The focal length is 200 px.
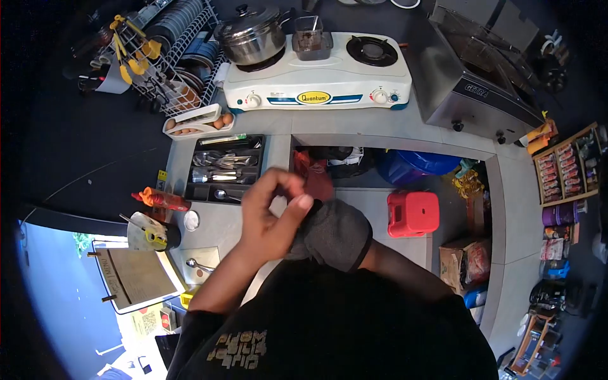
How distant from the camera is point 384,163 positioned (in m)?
1.315

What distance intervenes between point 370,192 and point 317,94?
1.089 meters

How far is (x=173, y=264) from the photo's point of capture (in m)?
0.591

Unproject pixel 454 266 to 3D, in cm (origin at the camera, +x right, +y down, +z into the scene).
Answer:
(91.2, 44.8, 100.6)

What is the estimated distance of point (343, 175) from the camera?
1424mm

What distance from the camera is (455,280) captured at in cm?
96.6

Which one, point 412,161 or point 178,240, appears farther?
point 412,161

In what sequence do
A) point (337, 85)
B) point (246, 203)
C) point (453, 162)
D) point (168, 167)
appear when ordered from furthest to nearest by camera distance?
point (453, 162) → point (168, 167) → point (337, 85) → point (246, 203)

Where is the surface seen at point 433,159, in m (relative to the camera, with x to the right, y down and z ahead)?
(0.601, -0.205, 0.865)

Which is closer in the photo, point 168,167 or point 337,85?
point 337,85

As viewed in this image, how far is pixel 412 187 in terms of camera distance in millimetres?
1373

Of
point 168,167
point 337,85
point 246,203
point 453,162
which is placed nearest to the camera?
point 246,203

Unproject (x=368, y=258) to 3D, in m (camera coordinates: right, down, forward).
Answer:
(0.075, 0.087, 0.269)

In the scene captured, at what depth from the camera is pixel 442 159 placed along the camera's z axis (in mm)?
851

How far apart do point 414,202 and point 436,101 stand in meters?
0.751

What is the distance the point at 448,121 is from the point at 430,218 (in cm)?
75.9

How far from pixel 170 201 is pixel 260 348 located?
60.3 cm

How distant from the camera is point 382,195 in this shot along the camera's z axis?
5.047ft

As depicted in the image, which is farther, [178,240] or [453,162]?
[453,162]

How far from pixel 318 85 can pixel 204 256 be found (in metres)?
0.724

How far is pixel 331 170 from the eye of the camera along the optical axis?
1389 millimetres

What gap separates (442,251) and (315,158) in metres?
1.123

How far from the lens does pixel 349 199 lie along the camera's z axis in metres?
1.527
